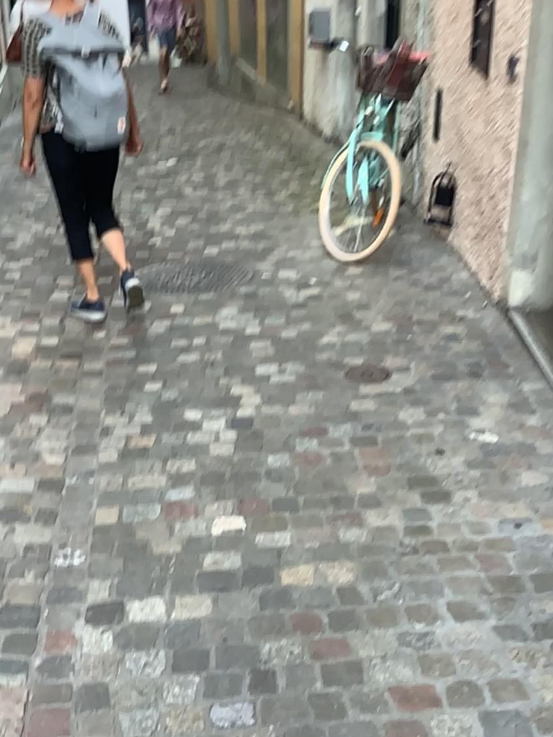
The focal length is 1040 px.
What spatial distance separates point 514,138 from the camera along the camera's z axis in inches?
166

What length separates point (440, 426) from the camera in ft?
12.5

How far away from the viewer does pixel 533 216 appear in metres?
4.20

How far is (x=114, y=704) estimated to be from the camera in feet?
7.65

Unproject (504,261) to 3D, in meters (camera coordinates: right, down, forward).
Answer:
(0.95, -0.45, 4.39)

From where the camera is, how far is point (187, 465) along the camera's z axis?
141 inches

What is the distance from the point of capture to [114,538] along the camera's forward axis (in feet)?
10.2

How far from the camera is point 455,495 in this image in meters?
3.28

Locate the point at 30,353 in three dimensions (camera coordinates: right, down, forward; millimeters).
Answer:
(-1128, -68, 4742)

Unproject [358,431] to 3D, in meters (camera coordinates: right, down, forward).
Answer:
(0.30, 0.23, 3.81)

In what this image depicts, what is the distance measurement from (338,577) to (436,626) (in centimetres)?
35

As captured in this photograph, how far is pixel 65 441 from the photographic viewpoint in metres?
3.79

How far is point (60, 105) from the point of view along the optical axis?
4485mm

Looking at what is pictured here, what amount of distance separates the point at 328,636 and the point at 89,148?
111 inches
